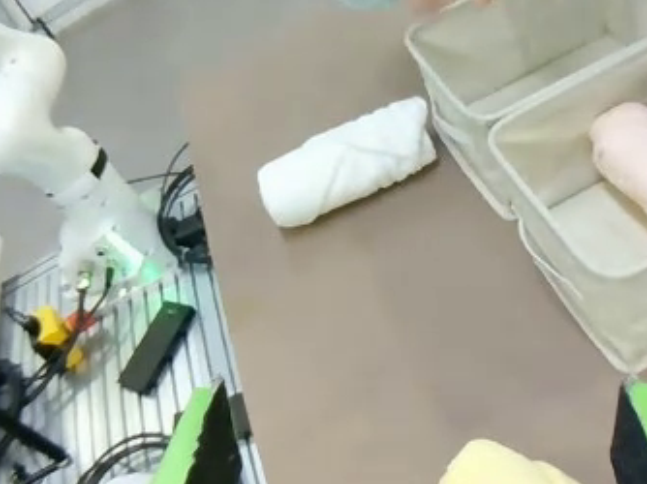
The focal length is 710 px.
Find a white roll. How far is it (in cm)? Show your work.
Location: (363, 155)
Edge pixels: (264, 202), (426, 126)
Apparent span = √((426 − 264)² + (202 − 126)²) = 179 px
True span ≈ 20.3 cm
Distance = focal length × true span / apparent span = 710 × 20.3 / 179 = 80.5 cm
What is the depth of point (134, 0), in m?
3.967
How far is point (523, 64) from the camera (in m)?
0.876
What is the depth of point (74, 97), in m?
3.324
